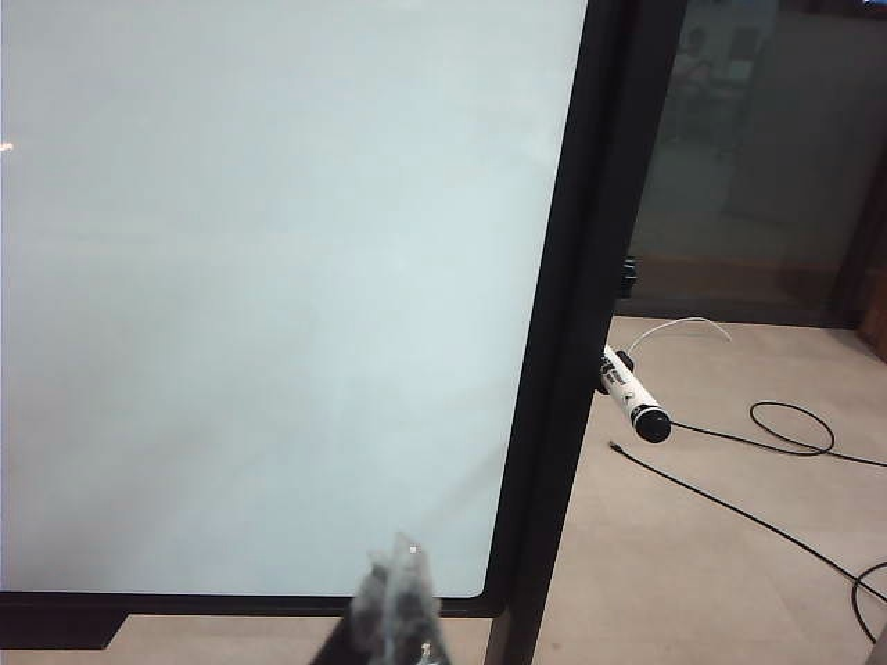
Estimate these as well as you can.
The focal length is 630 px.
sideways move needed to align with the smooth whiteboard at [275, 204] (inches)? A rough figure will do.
3 to the left

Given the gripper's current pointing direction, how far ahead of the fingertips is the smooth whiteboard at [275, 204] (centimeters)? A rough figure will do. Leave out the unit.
20

